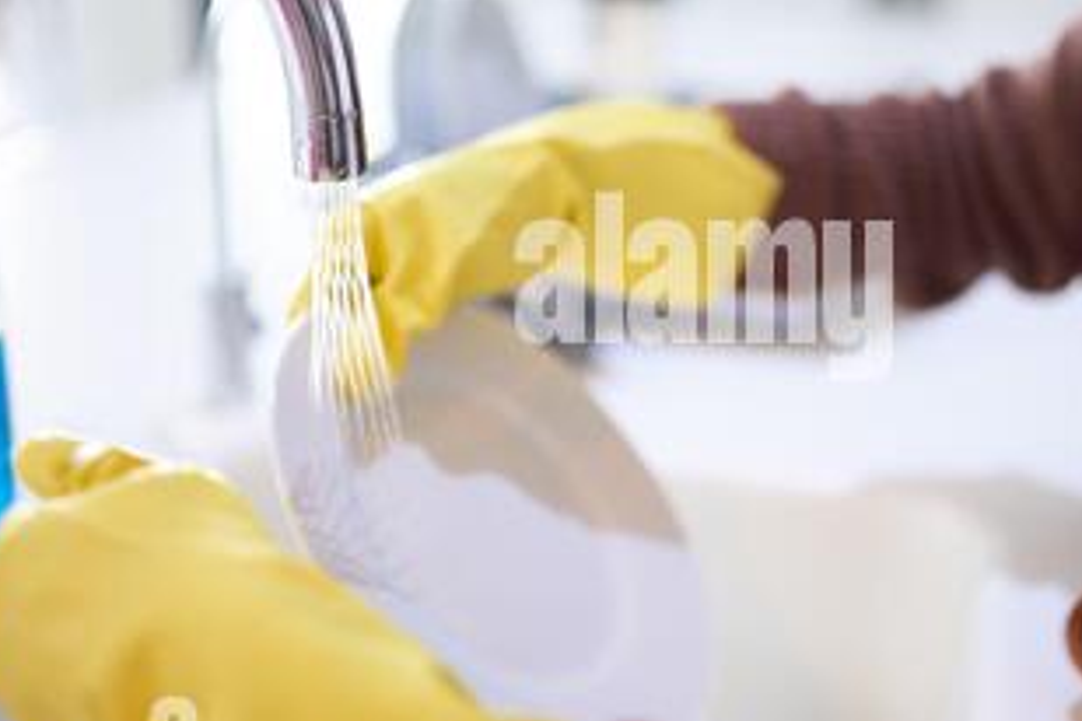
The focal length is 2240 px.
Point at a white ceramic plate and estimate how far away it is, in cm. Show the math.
Pixel: (505, 533)
Edges: (288, 341), (702, 705)
Size in the image = √((702 - 288)² + (705 - 341)²) = 551 px
Physical size ≈ 27.1 cm
Distance = focal length × physical size / size in the image = 2240 × 27.1 / 551 = 110.2 cm
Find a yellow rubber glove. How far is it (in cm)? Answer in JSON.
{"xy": [222, 663], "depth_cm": 84.3}
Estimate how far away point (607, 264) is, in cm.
116.3
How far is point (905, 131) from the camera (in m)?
1.198
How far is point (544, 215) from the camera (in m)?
1.112
